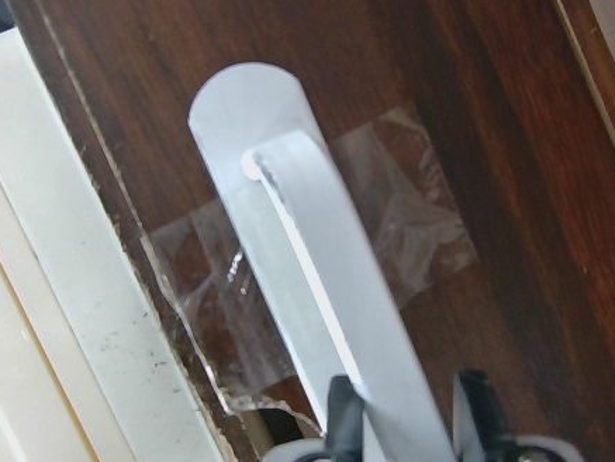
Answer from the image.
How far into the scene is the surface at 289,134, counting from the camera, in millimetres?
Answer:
approximately 152 mm
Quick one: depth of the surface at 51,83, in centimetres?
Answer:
approximately 24.0 cm
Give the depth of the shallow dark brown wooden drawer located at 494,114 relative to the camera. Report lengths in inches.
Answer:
approximately 10.1 in
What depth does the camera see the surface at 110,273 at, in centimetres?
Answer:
approximately 24.4 cm
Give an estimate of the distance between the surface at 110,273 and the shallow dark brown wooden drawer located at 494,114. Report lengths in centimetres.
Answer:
approximately 15.8 cm
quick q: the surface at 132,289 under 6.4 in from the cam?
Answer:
nope
